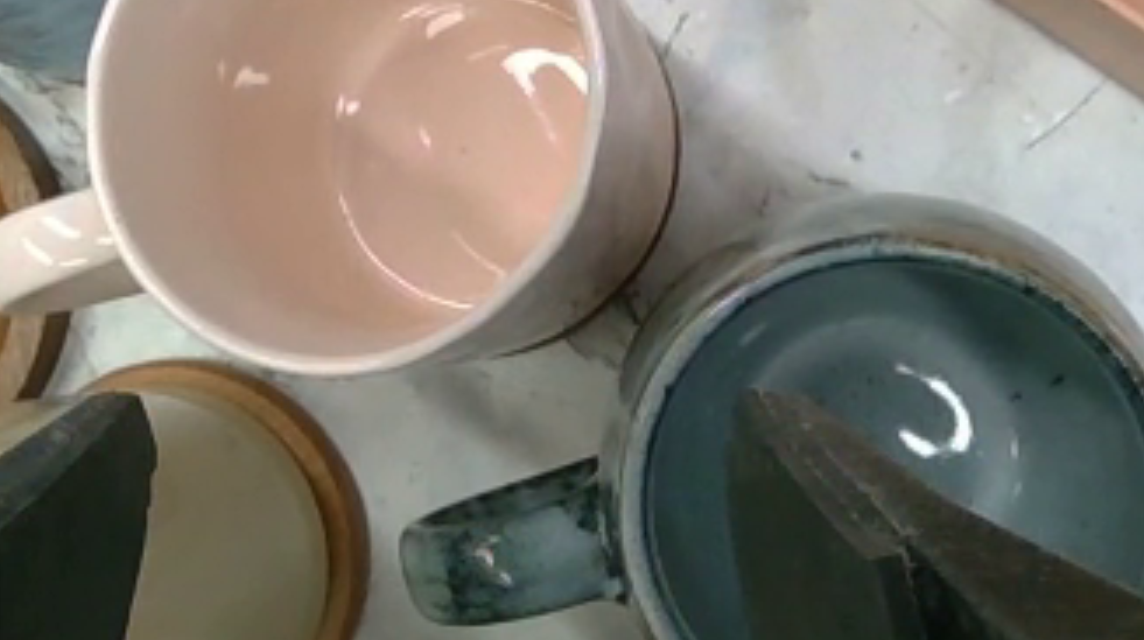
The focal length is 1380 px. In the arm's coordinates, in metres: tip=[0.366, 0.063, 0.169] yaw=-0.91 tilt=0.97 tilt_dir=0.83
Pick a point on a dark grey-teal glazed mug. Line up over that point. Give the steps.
Dark grey-teal glazed mug: at (925, 320)
Where the gripper would land: (625, 376)
Gap right in the picture ≈ 0.061 m
Gap up in the picture ≈ 0.012 m
Picture right, in the arm's axes = (cos(yaw), sin(yaw)) = (cos(-0.91), sin(-0.91)) = (0.614, -0.790)
Picture up, in the arm's axes = (-sin(yaw), cos(yaw)) = (0.790, 0.614)
Move = gap right * picture right + gap up * picture up = 0.061 * (0.614, -0.790) + 0.012 * (0.790, 0.614) = (0.047, -0.041) m
New position = tip + move = (0.366, 0.063) + (0.047, -0.041) = (0.413, 0.022) m
Length of the move = sqrt(0.047^2 + (-0.041)^2) = 0.062 m
Already lined up (within 0.02 m)? 0.062 >= 0.02, so no
